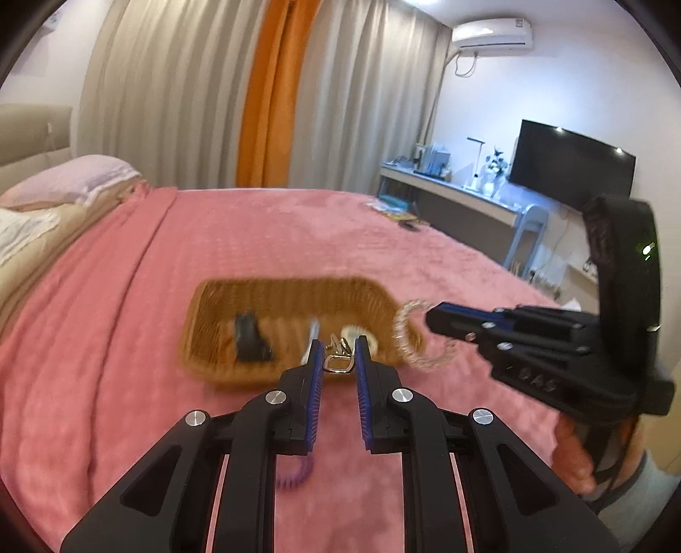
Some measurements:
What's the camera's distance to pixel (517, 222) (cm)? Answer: approx. 121.6 cm
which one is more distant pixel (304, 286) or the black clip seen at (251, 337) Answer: pixel (304, 286)
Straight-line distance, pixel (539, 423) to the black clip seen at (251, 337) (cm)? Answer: approx. 40.6 cm
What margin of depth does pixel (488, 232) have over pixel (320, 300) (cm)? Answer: approx. 127.2 cm
